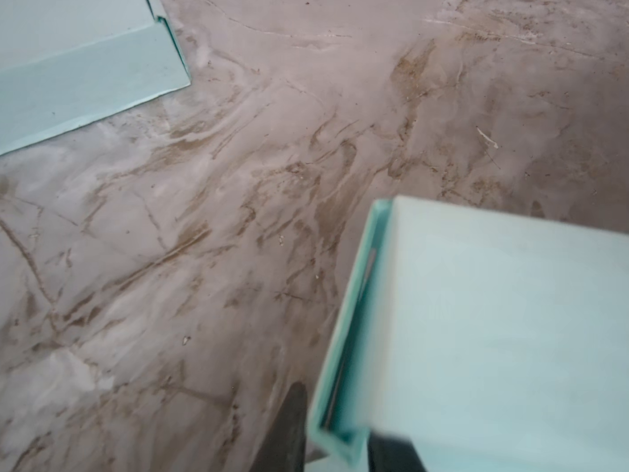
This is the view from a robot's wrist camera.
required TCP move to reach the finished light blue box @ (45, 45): 16.1 cm to the left; 9.8 cm up; 13.5 cm forward
